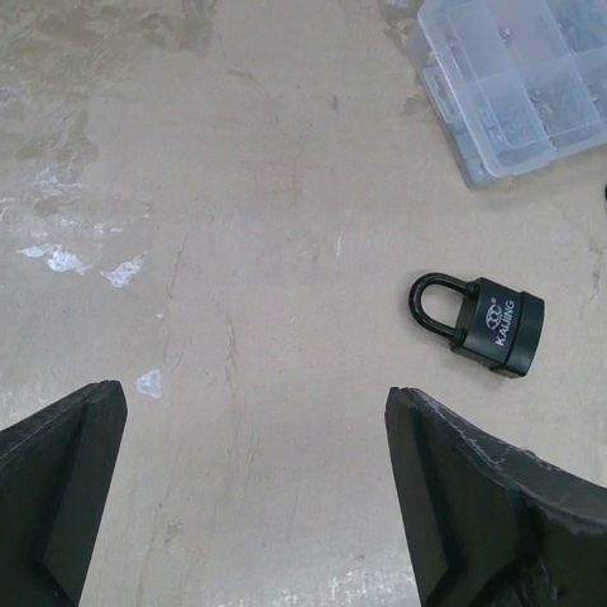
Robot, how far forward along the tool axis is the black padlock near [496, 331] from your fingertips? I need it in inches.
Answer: 5.6
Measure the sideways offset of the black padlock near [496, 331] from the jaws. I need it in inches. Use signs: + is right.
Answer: 5.8
